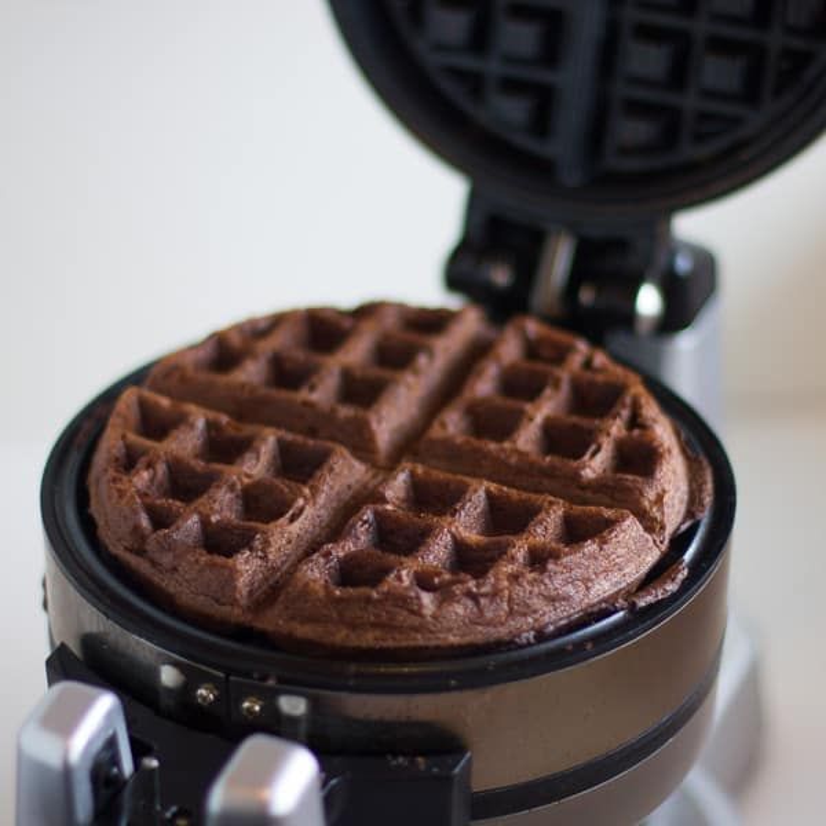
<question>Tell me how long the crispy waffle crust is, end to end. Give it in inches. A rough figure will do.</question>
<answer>around 7 in</answer>
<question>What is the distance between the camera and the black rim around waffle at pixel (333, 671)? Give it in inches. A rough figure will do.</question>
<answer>around 24 in</answer>
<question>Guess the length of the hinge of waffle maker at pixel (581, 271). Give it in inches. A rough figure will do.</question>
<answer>around 4 in</answer>
